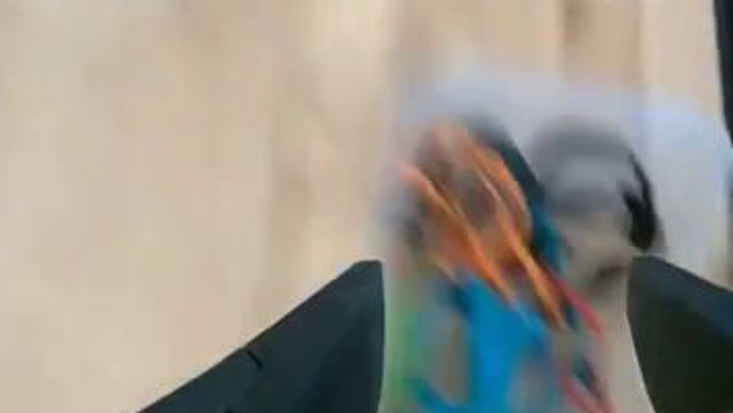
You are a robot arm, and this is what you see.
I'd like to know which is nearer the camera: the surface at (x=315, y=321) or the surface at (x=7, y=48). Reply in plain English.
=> Looking at the surface at (x=315, y=321) and the surface at (x=7, y=48), what sits nearer the lens is the surface at (x=315, y=321).
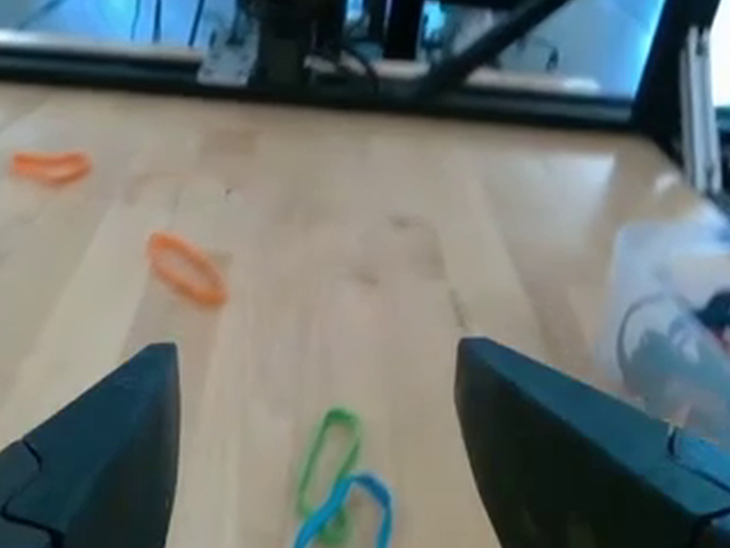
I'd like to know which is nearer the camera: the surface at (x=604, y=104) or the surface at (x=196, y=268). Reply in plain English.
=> Looking at the surface at (x=604, y=104) and the surface at (x=196, y=268), what sits nearer the lens is the surface at (x=196, y=268).
